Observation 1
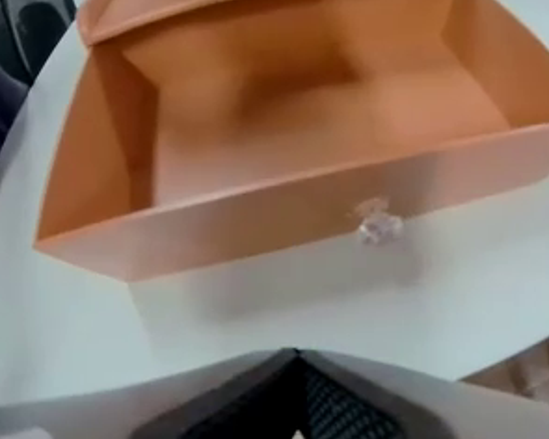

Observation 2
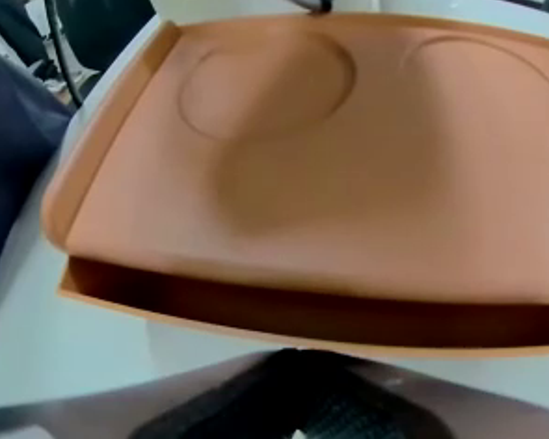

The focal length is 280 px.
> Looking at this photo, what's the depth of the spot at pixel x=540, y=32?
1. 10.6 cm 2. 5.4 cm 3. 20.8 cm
3
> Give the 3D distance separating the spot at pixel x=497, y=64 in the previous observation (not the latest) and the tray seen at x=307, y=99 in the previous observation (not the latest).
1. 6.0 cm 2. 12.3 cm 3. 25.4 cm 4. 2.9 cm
2
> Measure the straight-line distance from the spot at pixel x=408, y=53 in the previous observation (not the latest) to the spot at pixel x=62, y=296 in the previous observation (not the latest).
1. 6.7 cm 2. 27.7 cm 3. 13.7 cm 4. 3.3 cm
2
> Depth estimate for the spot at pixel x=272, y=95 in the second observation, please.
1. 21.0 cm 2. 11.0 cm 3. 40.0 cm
2
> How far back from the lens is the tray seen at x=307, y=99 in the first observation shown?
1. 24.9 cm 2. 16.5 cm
2
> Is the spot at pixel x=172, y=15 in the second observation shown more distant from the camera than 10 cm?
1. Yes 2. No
1
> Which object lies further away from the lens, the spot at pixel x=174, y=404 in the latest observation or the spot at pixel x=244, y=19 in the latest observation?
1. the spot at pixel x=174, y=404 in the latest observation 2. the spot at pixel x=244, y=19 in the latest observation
2
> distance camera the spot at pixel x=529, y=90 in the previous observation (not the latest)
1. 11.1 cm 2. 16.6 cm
1
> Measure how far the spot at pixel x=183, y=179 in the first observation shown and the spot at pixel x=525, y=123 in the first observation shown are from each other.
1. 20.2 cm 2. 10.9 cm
1
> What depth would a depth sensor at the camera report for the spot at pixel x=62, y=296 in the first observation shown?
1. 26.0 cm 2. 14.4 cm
2
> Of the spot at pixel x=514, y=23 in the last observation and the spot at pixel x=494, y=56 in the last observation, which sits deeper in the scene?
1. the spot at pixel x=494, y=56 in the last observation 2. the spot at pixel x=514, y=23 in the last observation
2
